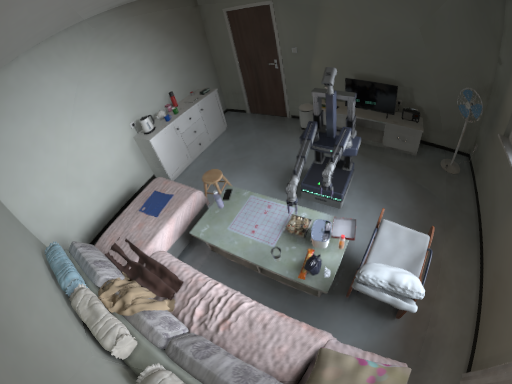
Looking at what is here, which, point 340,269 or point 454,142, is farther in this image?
point 454,142

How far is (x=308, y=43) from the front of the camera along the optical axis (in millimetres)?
2963

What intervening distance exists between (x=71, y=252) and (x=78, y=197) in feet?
3.103

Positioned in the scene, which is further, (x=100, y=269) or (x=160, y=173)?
(x=160, y=173)

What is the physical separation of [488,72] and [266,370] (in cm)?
392.5

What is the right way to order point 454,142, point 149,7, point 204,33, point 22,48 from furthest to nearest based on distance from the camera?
point 204,33 > point 454,142 > point 149,7 > point 22,48

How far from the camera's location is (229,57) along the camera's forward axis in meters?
3.783

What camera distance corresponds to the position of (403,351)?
55.78 inches

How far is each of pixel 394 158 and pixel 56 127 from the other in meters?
4.342

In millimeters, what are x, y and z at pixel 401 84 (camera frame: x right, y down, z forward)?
(1988, -1469, 2666)

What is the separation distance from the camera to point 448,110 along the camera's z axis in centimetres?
247.4

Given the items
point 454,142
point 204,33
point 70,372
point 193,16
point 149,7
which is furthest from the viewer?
point 204,33

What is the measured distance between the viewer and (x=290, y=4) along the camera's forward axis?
2624 mm

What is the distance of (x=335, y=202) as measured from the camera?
2497mm

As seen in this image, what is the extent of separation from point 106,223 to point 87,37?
2542 millimetres

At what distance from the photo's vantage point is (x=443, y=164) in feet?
8.745

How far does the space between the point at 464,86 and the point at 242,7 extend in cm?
336.7

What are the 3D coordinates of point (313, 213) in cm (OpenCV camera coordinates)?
(50.4, 18.8, 207.6)

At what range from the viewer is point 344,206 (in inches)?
101.79

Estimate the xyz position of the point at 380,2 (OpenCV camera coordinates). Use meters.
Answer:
(1.517, -2.309, 2.030)

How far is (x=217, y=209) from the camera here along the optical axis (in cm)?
232.1

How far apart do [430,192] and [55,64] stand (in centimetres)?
469.1

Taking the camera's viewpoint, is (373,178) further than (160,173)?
No
